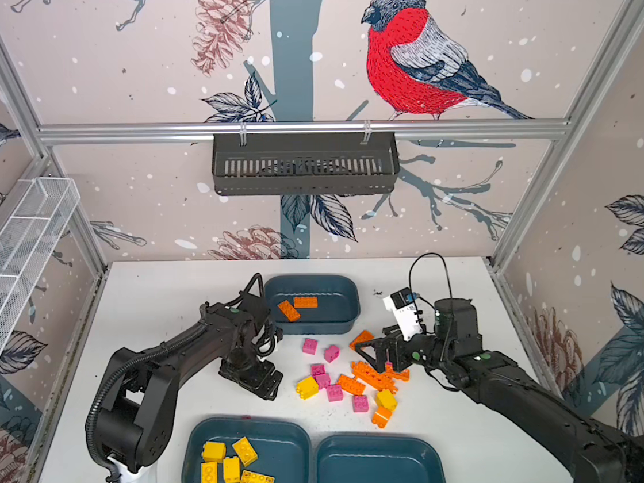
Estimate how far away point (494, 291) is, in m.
1.190
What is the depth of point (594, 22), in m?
0.822
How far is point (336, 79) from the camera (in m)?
0.915
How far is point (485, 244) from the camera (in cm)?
125.0
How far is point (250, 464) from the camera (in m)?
0.857
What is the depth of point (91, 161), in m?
1.044
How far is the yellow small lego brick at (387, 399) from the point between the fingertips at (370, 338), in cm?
17.0
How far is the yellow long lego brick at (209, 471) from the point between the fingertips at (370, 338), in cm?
42.7
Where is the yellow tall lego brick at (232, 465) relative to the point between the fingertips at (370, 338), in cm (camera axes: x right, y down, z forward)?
-28.5, 25.1, -3.0
